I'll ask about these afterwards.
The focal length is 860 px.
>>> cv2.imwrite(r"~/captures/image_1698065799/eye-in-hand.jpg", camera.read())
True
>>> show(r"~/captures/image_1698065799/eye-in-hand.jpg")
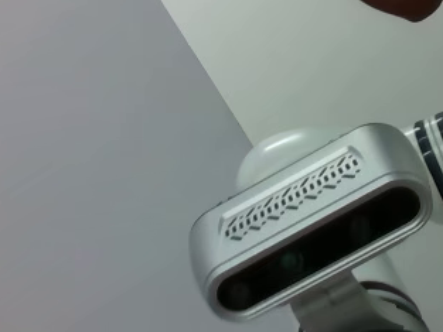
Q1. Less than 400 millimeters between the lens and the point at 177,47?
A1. no

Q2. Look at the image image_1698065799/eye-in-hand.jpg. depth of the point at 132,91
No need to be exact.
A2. The distance from the camera to the point at 132,91 comes out to 802 millimeters.

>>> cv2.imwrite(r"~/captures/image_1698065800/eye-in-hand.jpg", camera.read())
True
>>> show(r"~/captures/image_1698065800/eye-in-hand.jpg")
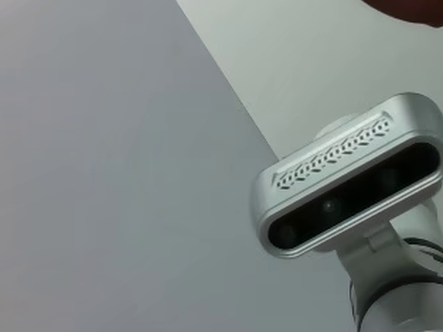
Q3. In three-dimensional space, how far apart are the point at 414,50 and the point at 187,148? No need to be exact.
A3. The point at 414,50 and the point at 187,148 sit about 1618 millimeters from each other.

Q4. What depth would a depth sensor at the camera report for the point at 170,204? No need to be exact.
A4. The estimated depth of the point at 170,204 from the camera is 806 millimeters.

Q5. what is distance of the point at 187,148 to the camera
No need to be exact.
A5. By my estimate, the point at 187,148 is 806 millimeters from the camera.

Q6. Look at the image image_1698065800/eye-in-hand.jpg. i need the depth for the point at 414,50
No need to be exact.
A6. From where the picture was taken, the point at 414,50 is about 2298 millimeters away.

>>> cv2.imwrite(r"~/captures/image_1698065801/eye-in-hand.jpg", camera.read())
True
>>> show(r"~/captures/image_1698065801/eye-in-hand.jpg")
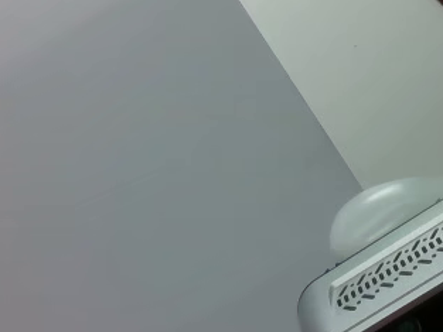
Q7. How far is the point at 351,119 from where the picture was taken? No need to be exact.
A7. In this image, the depth of the point at 351,119 is roughly 2318 millimeters.

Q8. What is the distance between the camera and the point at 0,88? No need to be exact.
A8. The distance from the camera to the point at 0,88 comes out to 862 millimeters.

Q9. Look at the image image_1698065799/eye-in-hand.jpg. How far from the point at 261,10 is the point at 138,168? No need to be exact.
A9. The distance separating the point at 138,168 and the point at 261,10 is roughly 1604 millimeters.

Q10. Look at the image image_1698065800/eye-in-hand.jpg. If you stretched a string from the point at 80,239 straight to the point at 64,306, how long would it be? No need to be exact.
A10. Straight-line distance, the point at 80,239 to the point at 64,306: 63 millimeters.

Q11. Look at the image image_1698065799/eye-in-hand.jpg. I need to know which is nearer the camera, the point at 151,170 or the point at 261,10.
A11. The nearer to the camera, of the point at 151,170 and the point at 261,10, is the point at 151,170.

